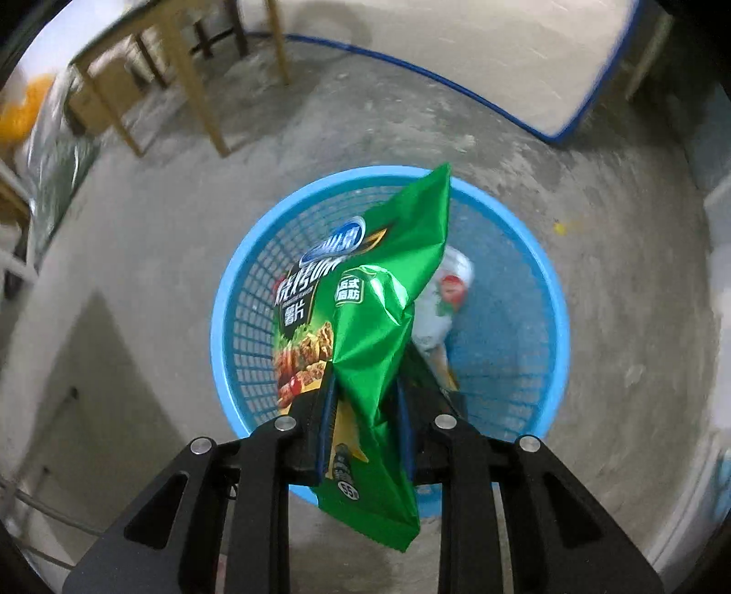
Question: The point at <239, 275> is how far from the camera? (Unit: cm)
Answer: 18.2 centimetres.

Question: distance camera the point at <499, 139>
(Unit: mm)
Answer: 516 millimetres.

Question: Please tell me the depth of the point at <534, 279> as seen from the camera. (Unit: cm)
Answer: 18.8 centimetres.

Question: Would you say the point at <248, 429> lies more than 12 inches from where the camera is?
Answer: No.

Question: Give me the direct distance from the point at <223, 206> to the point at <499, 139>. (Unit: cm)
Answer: 61.4 centimetres.

